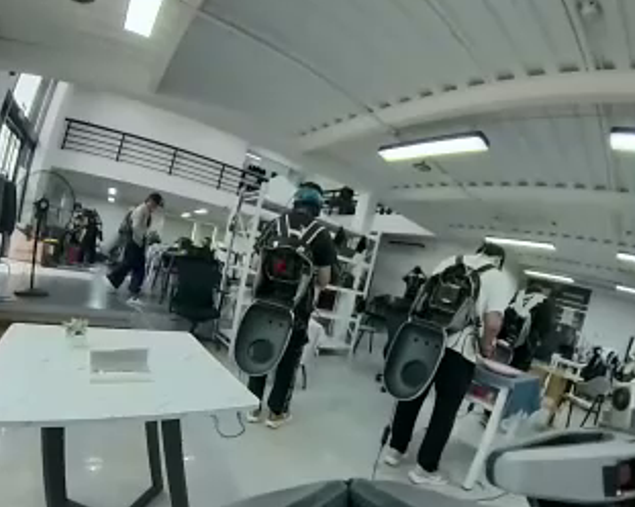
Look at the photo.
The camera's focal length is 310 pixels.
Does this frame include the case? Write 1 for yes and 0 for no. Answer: 1
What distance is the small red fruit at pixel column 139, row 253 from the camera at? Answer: I can't see the small red fruit here.
